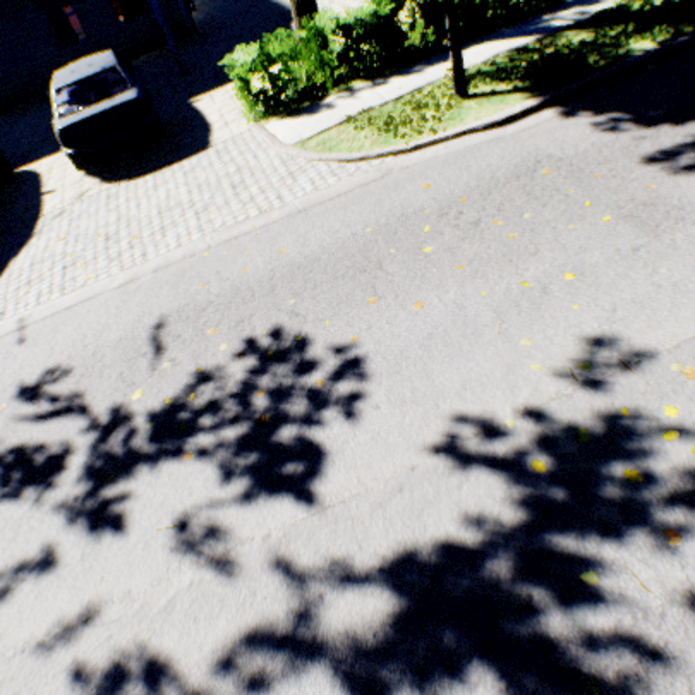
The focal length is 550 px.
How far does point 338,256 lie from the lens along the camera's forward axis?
651 cm

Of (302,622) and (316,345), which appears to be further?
(316,345)

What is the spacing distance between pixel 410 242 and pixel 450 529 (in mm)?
3436

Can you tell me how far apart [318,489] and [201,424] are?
4.68 ft

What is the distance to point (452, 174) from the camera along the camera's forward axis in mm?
7166

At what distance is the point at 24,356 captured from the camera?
21.9 feet

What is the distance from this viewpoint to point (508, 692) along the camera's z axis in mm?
3283

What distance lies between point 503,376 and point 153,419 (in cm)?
332

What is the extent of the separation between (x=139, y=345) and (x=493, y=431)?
4035mm

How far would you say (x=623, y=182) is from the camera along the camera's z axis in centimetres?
619

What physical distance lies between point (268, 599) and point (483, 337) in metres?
2.82

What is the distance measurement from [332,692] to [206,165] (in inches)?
325

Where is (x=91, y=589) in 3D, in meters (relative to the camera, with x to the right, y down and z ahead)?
(-1.98, 1.85, 4.30)

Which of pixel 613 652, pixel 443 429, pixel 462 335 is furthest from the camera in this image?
pixel 462 335

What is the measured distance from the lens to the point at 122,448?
5.21m

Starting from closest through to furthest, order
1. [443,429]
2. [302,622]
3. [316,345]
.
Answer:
[302,622]
[443,429]
[316,345]

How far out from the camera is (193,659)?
378 cm

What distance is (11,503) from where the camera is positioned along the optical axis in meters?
5.08

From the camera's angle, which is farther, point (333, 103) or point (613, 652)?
point (333, 103)

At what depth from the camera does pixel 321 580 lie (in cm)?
394

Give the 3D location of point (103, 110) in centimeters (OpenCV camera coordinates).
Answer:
(-446, -434, 948)

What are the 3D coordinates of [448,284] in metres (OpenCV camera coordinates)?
(1.03, -0.68, 5.71)
